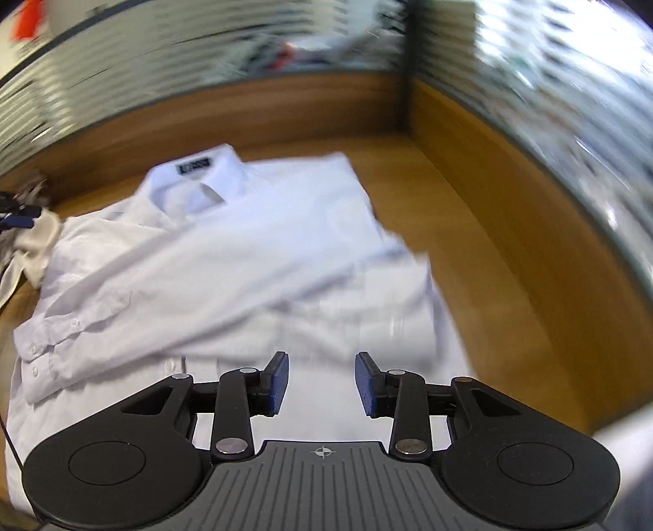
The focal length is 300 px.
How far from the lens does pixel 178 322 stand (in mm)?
267

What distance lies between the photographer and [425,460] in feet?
0.176

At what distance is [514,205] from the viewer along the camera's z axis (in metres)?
0.312

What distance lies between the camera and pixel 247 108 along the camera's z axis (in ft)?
1.539

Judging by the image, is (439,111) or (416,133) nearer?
(439,111)

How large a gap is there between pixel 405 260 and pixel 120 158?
1.791 ft

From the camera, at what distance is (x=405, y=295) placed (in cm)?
26.0

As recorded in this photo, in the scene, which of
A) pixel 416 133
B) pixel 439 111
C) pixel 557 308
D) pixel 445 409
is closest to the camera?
pixel 445 409

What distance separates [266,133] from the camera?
1.681 feet

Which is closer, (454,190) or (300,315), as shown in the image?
(300,315)

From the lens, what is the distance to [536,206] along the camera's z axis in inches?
10.79

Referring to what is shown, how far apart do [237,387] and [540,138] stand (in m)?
0.364

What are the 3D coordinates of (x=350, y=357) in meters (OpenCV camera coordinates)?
(0.023, 0.065, 0.252)

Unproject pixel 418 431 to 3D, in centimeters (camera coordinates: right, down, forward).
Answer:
(2.2, 3.5, 6.3)

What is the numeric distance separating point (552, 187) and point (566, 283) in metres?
0.101

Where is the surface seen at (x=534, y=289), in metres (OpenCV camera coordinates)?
(0.241, 0.011, 0.293)

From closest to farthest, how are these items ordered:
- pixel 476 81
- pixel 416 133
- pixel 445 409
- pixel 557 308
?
pixel 445 409 < pixel 557 308 < pixel 476 81 < pixel 416 133

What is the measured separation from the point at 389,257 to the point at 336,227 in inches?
3.06

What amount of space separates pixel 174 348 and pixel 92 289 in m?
0.165

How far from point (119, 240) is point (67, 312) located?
0.398ft

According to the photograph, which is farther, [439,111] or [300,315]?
[439,111]

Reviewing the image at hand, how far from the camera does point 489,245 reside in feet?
1.168

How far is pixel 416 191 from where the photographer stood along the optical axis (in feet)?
1.385
